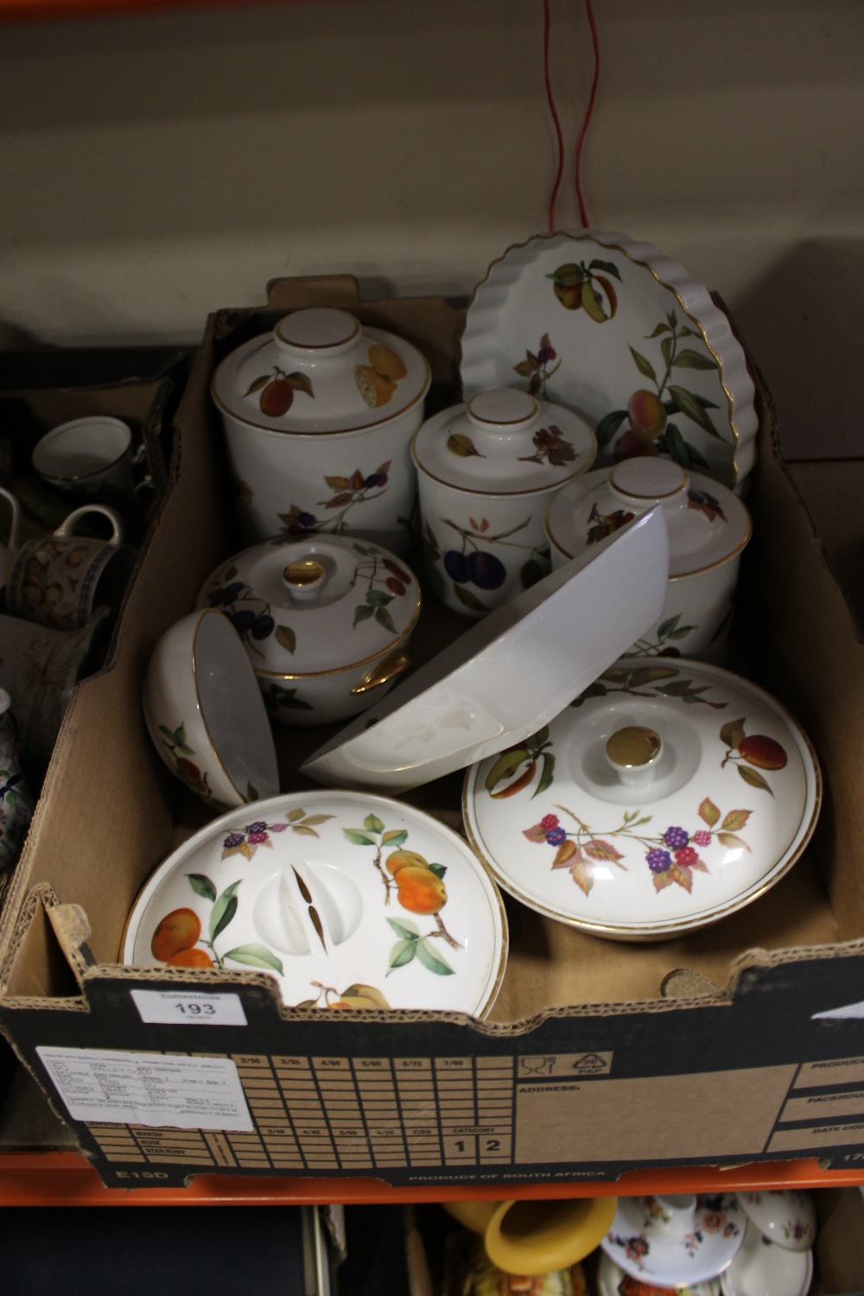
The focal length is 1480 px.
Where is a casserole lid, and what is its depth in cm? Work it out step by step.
Position in the image: (315, 601)
Opposite edges: (199, 599), (419, 604)
Span in pixels = sqrt((419 - 199)**2 + (604 - 599)**2) = 220 px
True span ~ 15.1 cm
Depth = focal length * true span / span in pixels = 1480 * 15.1 / 220 = 101.6 cm
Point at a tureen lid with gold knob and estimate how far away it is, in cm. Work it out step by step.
Position in the image: (648, 803)
Opposite edges: (474, 844), (816, 761)
Span in pixels = sqrt((816 - 474)**2 + (844 - 761)**2) = 352 px
True span ~ 21.3 cm
Depth = focal length * true span / span in pixels = 1480 * 21.3 / 352 = 89.6 cm
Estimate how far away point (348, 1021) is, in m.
0.75
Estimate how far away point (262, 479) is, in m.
1.07
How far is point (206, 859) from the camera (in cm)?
89.5
